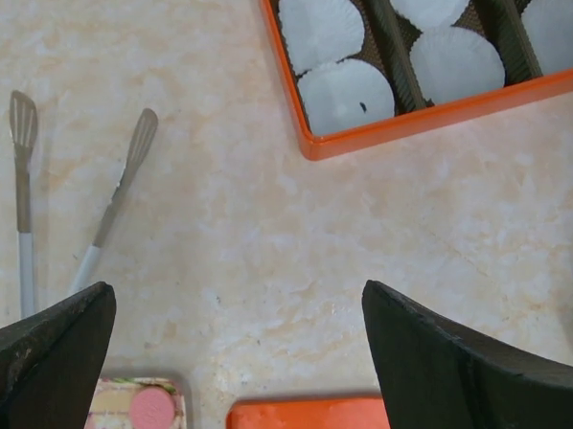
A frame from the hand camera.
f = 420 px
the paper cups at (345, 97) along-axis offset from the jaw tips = 296 millimetres
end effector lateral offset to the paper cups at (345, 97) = Right by 102 millimetres
